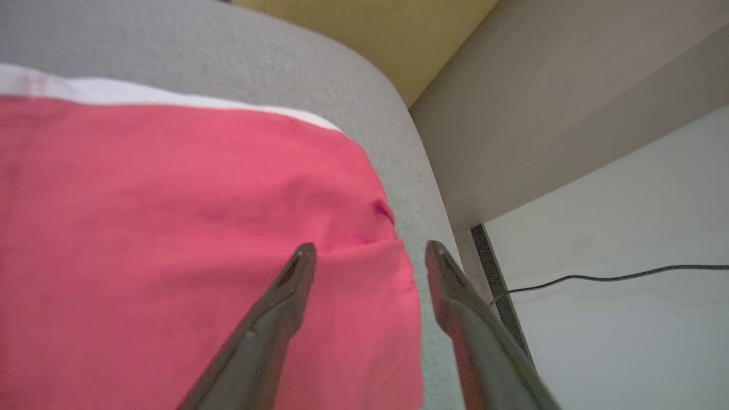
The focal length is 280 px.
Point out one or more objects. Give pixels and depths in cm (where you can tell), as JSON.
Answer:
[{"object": "garment", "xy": [171, 227], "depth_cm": 12.6}, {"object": "black cable", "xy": [614, 278]}, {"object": "grey sofa cushion", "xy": [227, 62], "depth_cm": 18.3}, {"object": "beige wall panel", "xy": [558, 107], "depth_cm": 32.8}]

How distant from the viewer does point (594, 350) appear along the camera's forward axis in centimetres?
53.8

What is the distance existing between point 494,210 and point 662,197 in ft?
0.889

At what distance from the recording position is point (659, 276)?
44.6 cm

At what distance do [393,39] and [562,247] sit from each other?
51.5cm

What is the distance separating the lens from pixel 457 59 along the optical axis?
0.434 metres

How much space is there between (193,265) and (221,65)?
13.6 cm

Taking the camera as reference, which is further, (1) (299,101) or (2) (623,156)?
(2) (623,156)

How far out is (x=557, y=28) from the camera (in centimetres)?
31.6

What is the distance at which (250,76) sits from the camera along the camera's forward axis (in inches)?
7.38

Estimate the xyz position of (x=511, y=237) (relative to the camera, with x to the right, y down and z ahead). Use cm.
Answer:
(35.1, 2.2, 66.7)

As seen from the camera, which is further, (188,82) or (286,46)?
(286,46)

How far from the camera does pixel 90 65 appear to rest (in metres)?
0.136

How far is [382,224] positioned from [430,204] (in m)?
0.071

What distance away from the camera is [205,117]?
0.508 ft

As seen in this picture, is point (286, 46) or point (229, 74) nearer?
point (229, 74)

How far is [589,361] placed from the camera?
1.797ft

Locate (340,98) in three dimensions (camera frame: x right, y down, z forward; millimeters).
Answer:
(-20, -105, 227)
